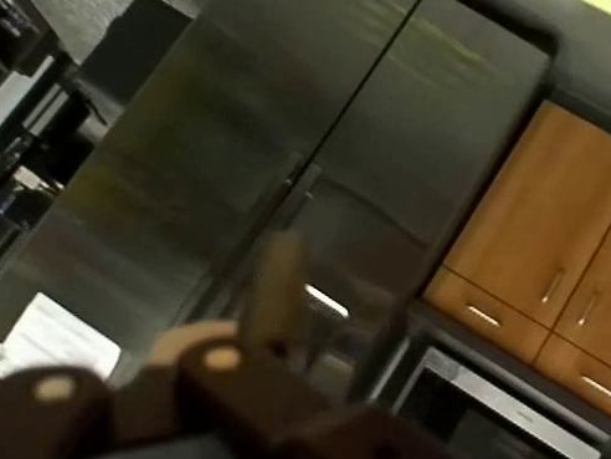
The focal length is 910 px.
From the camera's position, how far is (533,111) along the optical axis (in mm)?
2507

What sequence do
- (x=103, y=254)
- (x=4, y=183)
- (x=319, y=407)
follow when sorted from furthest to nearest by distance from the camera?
1. (x=4, y=183)
2. (x=103, y=254)
3. (x=319, y=407)

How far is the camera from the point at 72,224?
7.759 ft

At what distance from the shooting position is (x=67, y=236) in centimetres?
235.6

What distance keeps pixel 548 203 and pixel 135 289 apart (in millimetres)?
1101

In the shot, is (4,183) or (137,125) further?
(4,183)

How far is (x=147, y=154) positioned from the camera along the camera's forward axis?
2405mm

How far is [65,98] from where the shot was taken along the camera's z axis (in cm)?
636.0

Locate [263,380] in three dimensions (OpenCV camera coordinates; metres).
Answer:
(-0.005, 0.018, 0.113)

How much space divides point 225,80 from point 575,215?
1.012m

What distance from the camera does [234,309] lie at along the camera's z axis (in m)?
2.218

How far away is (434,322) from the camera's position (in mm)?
2380

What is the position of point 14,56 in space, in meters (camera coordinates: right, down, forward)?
(-1.781, -1.071, 5.757)

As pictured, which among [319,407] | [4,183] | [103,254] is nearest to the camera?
[319,407]

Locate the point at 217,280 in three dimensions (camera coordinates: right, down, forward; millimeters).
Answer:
(-208, 121, 2250)

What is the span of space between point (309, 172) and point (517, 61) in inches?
24.30

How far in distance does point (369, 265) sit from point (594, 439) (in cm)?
71.7

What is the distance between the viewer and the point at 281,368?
11.6cm

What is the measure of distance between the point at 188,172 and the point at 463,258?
0.757 m

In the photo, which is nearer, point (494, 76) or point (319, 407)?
point (319, 407)

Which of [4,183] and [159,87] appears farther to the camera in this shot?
[4,183]

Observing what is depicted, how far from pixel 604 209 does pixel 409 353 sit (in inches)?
26.11

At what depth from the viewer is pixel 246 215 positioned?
2296 millimetres
